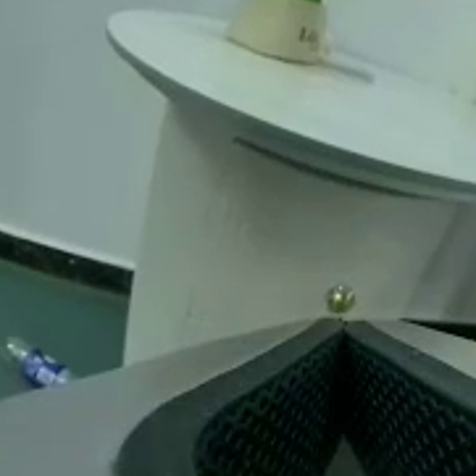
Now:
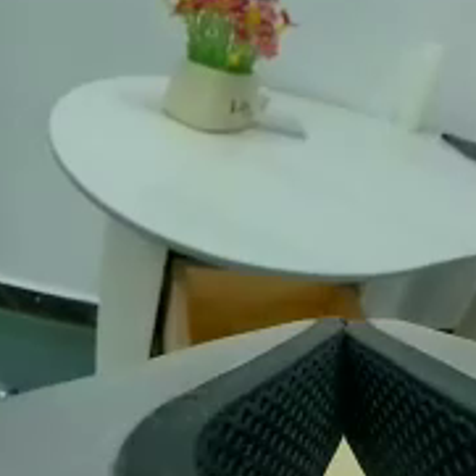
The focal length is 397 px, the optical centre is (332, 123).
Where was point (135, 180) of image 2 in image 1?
[202, 72]
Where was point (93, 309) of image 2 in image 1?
[127, 275]
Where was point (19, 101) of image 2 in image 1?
[69, 51]
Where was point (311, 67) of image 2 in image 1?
[372, 30]
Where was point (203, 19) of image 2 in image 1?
out of view
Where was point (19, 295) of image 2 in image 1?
[53, 256]
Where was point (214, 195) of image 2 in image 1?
[289, 97]
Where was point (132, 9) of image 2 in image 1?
out of view
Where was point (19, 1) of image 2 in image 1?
out of view
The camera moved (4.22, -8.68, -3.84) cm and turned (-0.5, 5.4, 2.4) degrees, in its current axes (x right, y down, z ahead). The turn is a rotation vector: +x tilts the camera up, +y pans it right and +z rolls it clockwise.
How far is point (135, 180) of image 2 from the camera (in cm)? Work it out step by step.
Same point in image 1: (202, 72)
Lens distortion: too large to triangulate
Depth by eye ≈ 32.5 cm
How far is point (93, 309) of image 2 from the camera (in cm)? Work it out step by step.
Same point in image 1: (127, 275)
Lens distortion: too large to triangulate
Depth by eye ≈ 89.4 cm
